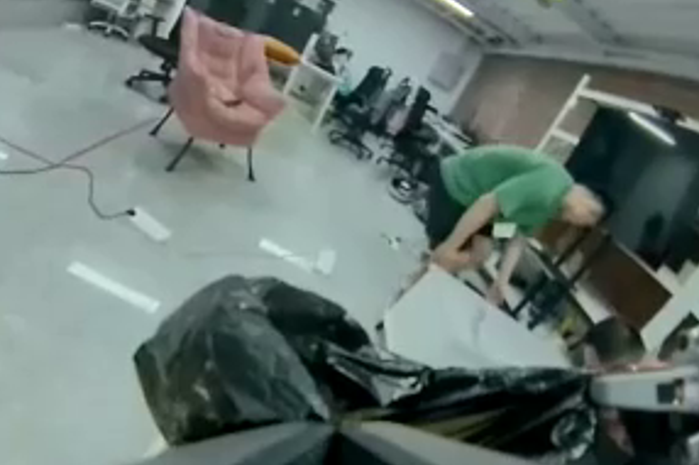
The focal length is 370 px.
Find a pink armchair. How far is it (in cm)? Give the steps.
Pixel: (226, 69)
Endpoints: (169, 87), (278, 114)
Size in the image = √((278 − 169)² + (114 − 87)²) = 112 px
Actual size ≈ 69.4 cm
Distance = focal length × actual size ÷ size in the image = 370 × 69.4 ÷ 112 = 229.3 cm
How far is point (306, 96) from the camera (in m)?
4.996
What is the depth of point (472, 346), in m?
1.420
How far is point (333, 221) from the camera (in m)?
2.643
